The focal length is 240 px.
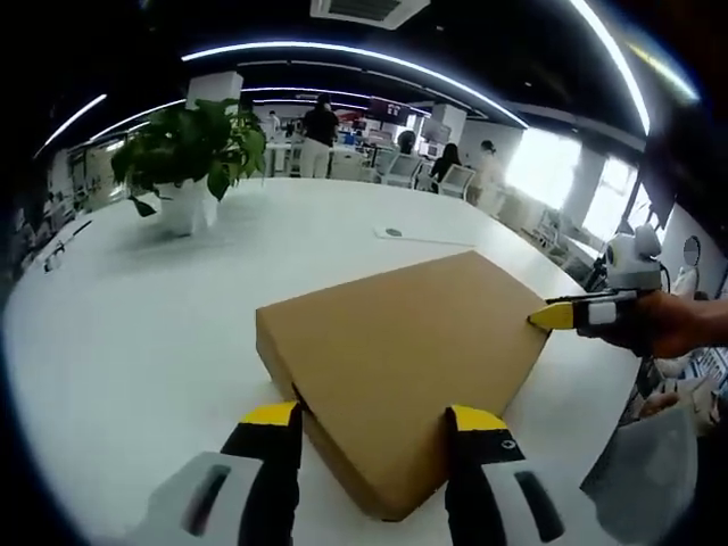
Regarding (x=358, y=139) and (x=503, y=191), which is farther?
(x=358, y=139)

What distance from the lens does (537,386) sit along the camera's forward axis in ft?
0.852

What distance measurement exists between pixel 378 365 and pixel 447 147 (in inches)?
129.67

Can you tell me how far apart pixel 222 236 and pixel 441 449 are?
1.681 ft

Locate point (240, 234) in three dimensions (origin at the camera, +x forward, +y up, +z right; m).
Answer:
(0.426, 0.126, -0.276)

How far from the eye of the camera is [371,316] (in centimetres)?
15.5

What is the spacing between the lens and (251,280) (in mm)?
324

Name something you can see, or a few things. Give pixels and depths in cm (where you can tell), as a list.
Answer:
- white desk (126, 330)
- plain brown cardboard shoe box (398, 364): 13.1 cm

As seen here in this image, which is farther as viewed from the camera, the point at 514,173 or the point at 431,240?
the point at 514,173

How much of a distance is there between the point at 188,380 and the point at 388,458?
0.716ft

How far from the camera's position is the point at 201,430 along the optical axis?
147 mm

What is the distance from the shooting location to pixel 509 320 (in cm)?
18.9

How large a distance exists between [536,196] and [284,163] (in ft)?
14.480

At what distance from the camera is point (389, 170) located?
2.353 m

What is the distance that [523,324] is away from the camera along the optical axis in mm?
194

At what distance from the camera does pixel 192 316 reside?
243 millimetres

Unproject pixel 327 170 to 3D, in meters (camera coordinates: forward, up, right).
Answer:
(2.531, 1.503, -0.567)
